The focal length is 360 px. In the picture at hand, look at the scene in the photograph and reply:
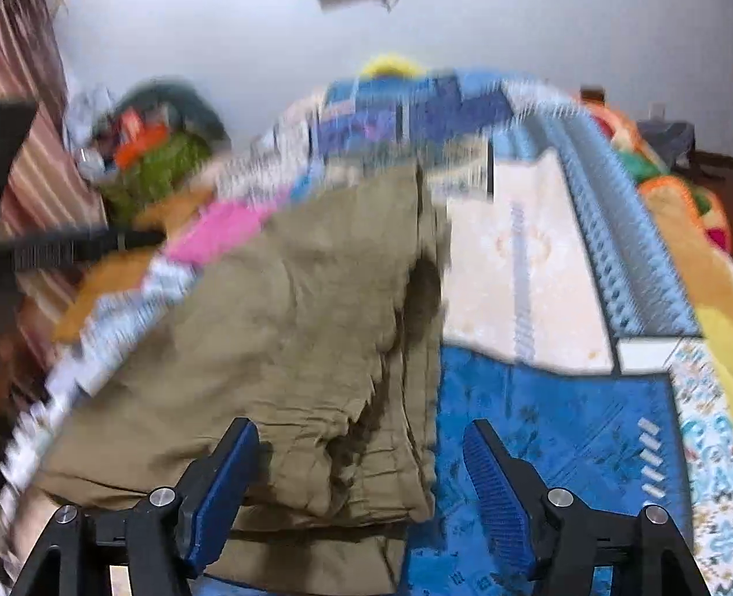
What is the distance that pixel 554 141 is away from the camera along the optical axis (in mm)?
390

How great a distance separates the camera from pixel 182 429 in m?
0.154

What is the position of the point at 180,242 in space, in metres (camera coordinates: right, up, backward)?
(-0.329, 0.105, -0.572)

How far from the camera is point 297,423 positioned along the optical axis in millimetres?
133

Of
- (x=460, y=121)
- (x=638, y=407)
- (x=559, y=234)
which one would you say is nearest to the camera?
(x=638, y=407)

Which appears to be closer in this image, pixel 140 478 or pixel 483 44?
pixel 140 478

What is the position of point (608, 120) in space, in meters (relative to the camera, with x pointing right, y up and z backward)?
(0.346, 0.268, -0.384)

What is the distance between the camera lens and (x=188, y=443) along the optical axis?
14.4cm

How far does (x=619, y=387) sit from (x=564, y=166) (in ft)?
0.945

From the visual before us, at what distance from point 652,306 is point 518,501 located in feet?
0.777

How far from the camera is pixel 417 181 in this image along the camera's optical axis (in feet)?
1.001

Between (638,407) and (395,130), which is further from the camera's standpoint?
(395,130)

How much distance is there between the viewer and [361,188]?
0.296 metres

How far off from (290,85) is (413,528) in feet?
5.646

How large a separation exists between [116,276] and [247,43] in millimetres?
1254

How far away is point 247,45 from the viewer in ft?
4.168

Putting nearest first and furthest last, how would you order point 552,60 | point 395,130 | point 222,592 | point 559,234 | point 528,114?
point 222,592
point 559,234
point 528,114
point 395,130
point 552,60

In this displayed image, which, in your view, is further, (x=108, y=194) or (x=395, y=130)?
(x=108, y=194)

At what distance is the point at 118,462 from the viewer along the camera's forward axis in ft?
0.459

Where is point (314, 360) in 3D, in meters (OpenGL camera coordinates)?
(-0.024, -0.029, -0.162)

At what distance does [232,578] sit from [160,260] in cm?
55.2

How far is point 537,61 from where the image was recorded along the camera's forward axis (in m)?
1.145

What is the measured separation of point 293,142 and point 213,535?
773mm
